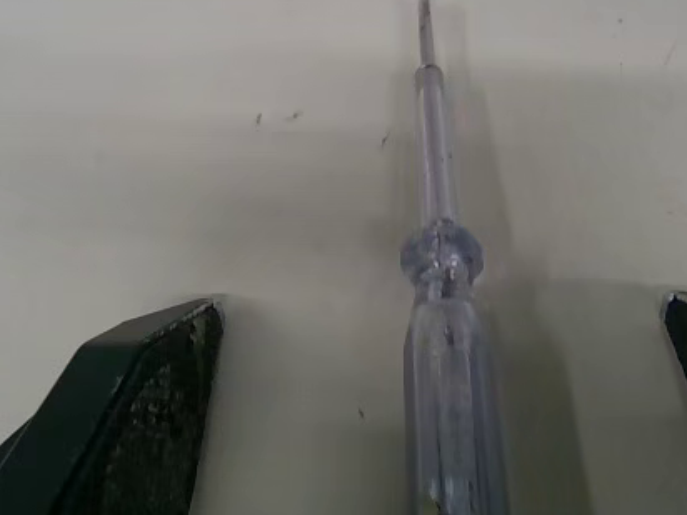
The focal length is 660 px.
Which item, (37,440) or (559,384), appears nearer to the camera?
(37,440)

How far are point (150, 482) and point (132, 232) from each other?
0.054 meters

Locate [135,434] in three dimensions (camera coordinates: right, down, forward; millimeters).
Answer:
(-22, 19, 71)

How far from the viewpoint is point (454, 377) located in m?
0.086

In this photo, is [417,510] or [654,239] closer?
[417,510]

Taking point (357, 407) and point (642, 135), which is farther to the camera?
point (642, 135)

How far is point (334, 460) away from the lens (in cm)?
9.6

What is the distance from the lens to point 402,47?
13.8cm

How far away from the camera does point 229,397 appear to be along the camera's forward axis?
10.2cm

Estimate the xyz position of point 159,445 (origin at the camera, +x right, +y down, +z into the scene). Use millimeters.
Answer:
(-21, 22, 77)

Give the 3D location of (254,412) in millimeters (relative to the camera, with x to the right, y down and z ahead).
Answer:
(-13, 24, 101)

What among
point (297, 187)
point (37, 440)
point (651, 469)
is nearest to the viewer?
point (37, 440)

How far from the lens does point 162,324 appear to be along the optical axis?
0.284ft

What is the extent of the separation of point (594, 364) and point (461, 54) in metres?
0.071

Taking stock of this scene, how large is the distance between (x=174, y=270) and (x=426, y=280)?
0.044 metres

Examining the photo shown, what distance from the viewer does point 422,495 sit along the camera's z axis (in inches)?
3.17

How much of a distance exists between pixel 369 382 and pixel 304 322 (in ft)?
0.048

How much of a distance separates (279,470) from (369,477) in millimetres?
13

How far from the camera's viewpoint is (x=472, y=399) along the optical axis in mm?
85

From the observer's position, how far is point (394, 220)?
0.381ft

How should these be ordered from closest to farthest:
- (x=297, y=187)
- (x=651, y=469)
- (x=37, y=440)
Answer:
(x=37, y=440) < (x=651, y=469) < (x=297, y=187)

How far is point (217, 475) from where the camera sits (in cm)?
9.6

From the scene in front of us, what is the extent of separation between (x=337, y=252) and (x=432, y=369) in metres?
0.033
